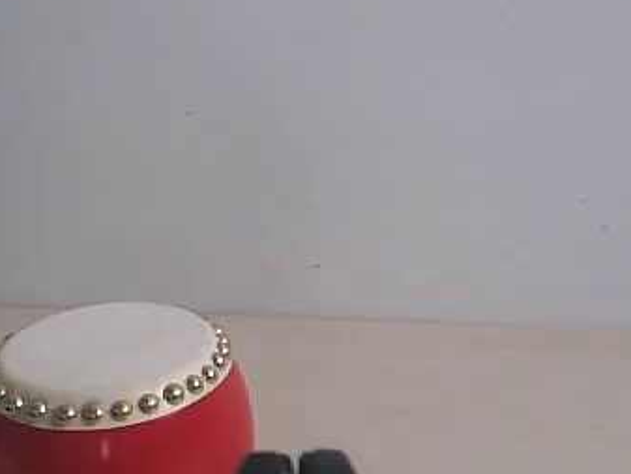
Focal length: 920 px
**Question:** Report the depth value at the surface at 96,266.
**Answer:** The camera depth at the surface at 96,266 is 71 centimetres.

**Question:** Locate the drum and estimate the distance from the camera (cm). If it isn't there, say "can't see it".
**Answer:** 113,446, 39 centimetres

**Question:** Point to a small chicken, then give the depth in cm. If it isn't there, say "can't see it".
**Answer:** can't see it

